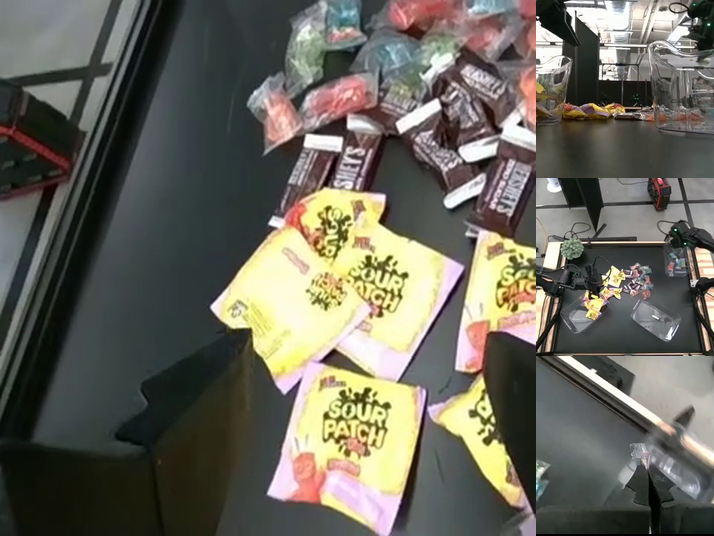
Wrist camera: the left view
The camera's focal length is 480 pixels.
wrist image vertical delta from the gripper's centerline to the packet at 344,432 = Down by 12cm.
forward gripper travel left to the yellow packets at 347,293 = 17cm.
